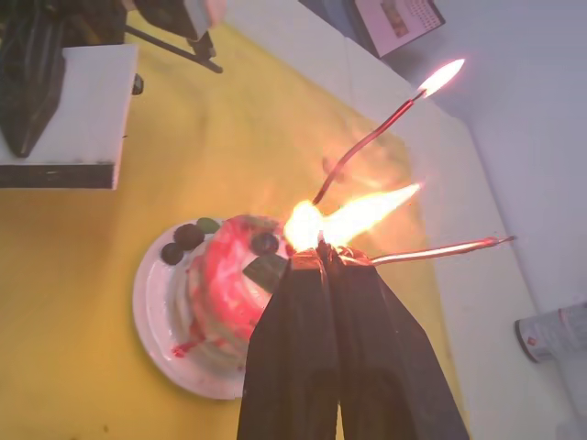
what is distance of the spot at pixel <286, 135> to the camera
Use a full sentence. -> The spot at pixel <286, 135> is at a depth of 41.0 centimeters.
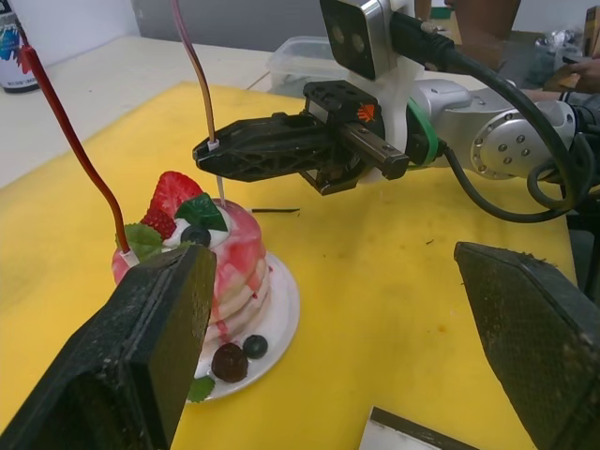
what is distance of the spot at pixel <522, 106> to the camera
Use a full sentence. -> The spot at pixel <522, 106> is at a depth of 16.3 centimeters.
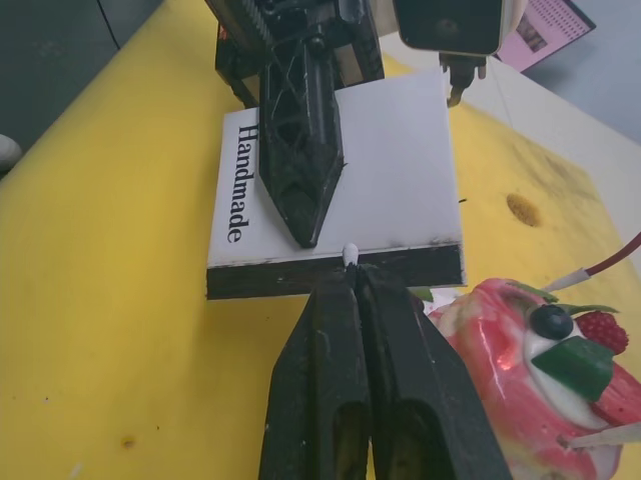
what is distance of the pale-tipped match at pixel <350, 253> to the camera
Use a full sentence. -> The pale-tipped match at pixel <350, 253> is at a depth of 11.6 centimeters.
